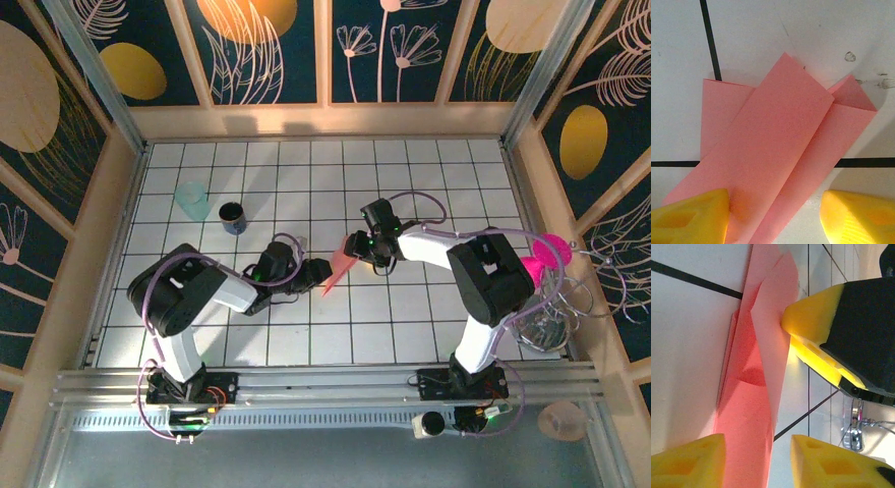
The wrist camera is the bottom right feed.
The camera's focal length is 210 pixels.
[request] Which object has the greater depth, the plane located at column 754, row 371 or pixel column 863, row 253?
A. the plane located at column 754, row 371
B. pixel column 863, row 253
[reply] B
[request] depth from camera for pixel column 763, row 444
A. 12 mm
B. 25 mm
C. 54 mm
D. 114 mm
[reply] D
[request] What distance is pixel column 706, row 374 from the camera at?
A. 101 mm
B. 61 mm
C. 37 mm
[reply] A
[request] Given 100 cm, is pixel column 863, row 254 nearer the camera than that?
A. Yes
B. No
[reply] A
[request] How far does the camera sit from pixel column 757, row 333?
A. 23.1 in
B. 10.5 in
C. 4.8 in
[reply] C
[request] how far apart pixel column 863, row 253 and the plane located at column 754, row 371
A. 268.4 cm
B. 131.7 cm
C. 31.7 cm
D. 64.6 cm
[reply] D
